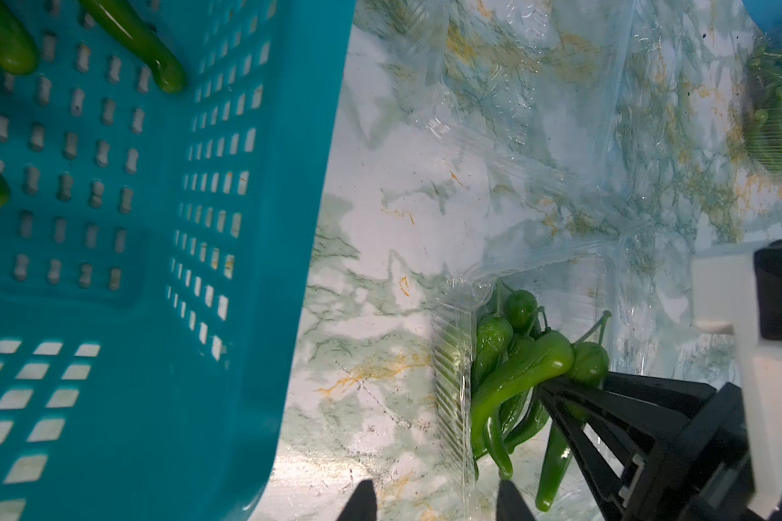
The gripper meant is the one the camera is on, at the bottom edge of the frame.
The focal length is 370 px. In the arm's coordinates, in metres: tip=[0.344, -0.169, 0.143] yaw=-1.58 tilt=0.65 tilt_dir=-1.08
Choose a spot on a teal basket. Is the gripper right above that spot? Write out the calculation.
Teal basket: at (226, 325)
Going straight down, the gripper lands at: (294, 357)
Error right in the picture ≈ -0.038 m
Error up in the picture ≈ 0.043 m
Picture right, in the arm's axes = (cos(yaw), sin(yaw)) = (cos(-1.58), sin(-1.58)) = (-0.009, -1.000)
Picture up, in the arm's axes = (-sin(yaw), cos(yaw)) = (1.000, -0.009)
Move = error right × picture right + error up × picture up = -0.038 × (-0.009, -1.000) + 0.043 × (1.000, -0.009) = (0.043, 0.038) m
New position = tip + move = (0.344, -0.169) + (0.043, 0.038) = (0.387, -0.131) m
Length of the move = √(0.043² + 0.038²) = 0.057 m
Lined up (within 0.02 m)? 0.057 ≥ 0.02, so no
